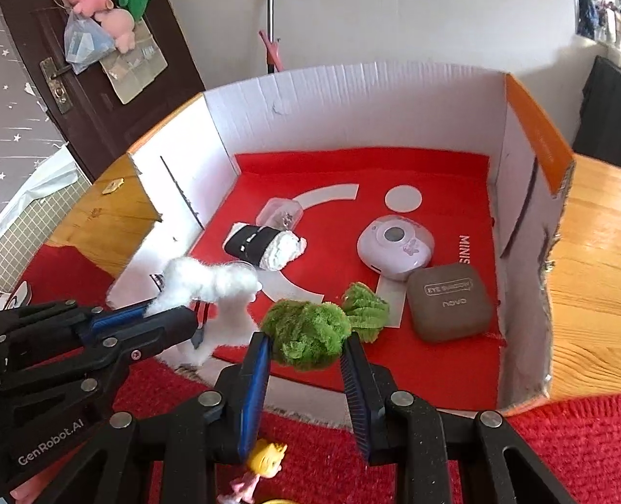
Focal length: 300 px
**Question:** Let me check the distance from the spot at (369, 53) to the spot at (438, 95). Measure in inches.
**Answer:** 41.3 in

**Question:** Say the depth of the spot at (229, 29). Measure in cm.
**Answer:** 107.9 cm

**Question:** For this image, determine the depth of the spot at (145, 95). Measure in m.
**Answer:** 1.106 m

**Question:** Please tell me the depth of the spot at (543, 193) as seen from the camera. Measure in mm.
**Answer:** 121 mm

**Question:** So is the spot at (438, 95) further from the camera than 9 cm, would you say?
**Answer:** yes

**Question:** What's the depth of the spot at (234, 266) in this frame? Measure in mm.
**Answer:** 144 mm

